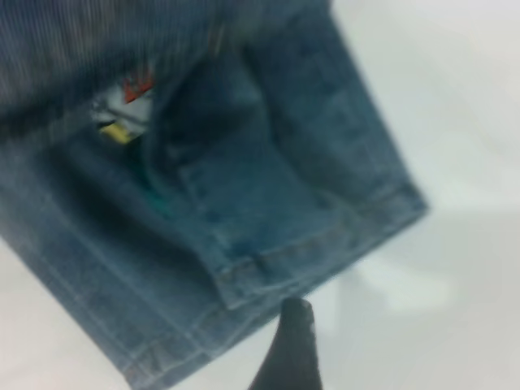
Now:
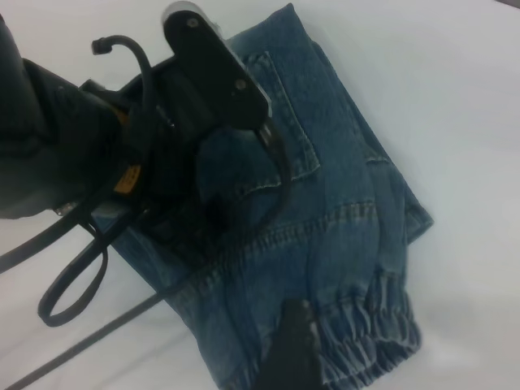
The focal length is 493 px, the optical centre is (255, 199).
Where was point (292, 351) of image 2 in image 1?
on the gripper
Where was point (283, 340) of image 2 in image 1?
on the gripper
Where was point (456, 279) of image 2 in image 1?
[454, 223]
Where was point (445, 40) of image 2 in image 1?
out of view
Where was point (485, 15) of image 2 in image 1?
out of view
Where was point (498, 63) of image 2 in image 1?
out of view
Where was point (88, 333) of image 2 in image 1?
out of view
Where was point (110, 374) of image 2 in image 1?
out of view
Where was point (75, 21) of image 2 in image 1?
out of view
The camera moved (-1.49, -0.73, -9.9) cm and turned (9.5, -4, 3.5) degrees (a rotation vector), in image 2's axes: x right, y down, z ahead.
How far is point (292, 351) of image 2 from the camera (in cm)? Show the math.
Same point in image 1: it moves with the camera, so can't triangulate
Depth by eye: about 9.9 cm
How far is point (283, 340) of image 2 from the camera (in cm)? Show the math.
Same point in image 1: it moves with the camera, so can't triangulate
Depth by eye: about 10.5 cm
